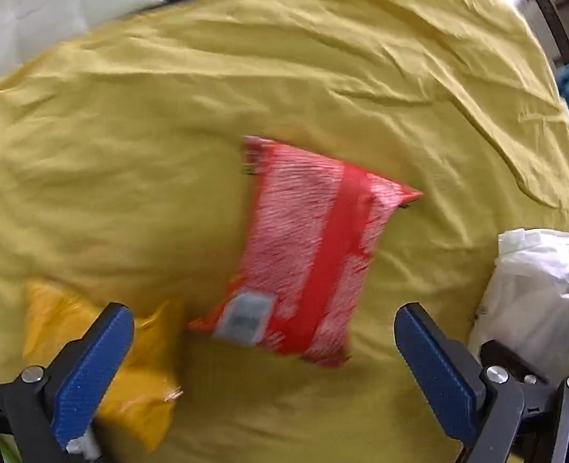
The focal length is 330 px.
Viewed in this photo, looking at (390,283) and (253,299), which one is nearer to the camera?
(253,299)

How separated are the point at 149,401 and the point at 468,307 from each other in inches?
6.80

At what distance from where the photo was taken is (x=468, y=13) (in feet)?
0.488

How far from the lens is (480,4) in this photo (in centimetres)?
15.2

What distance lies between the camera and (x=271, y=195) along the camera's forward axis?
0.398 feet

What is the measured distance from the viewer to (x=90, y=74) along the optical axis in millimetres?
120

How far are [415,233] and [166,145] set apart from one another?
12.2 cm

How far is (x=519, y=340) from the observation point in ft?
0.403

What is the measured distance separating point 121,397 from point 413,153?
17.2 cm

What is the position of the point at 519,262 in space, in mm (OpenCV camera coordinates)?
(119, 18, 133)

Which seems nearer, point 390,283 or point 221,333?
point 221,333

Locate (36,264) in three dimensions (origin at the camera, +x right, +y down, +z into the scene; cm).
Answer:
(-11.9, 1.8, 12.4)

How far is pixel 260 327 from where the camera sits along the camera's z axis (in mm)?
126

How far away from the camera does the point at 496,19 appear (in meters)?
0.153

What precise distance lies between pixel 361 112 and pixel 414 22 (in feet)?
0.230

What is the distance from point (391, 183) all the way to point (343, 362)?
0.088 m

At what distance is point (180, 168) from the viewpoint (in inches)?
5.24

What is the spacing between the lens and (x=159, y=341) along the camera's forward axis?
0.135m

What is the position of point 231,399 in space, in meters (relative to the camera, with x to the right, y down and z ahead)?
(-0.026, 0.087, 0.151)

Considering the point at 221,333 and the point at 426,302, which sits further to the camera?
the point at 426,302

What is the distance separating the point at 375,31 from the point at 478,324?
16.8cm
